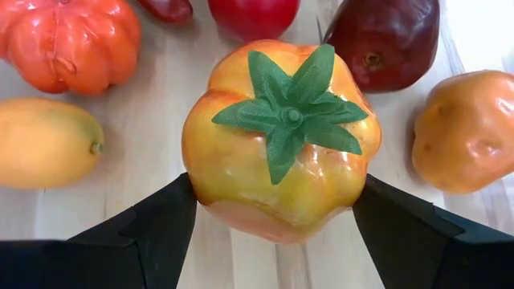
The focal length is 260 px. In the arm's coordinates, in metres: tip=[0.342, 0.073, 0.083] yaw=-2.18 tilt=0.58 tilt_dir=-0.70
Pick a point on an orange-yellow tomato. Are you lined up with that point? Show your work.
Orange-yellow tomato: at (280, 136)
Spot straight below the gripper: (281, 187)
Offset right in the picture ≈ -0.005 m
Offset up in the picture ≈ 0.014 m
Picture right, in the arm's axes = (cos(yaw), sin(yaw)) = (cos(-2.18), sin(-2.18)) = (-0.572, -0.820)
Picture up, in the arm's axes = (-sin(yaw), cos(yaw)) = (0.820, -0.572)
Move = offset right × picture right + offset up × picture up = -0.005 × (-0.572, -0.820) + 0.014 × (0.820, -0.572) = (0.014, -0.004) m
Goal = tip + move = (0.342, 0.073) + (0.014, -0.004) = (0.356, 0.069) m
Distance to move = √(0.014² + (-0.004)²) = 0.015 m
Lined up (within 0.02 m)? 0.015 < 0.02, so yes
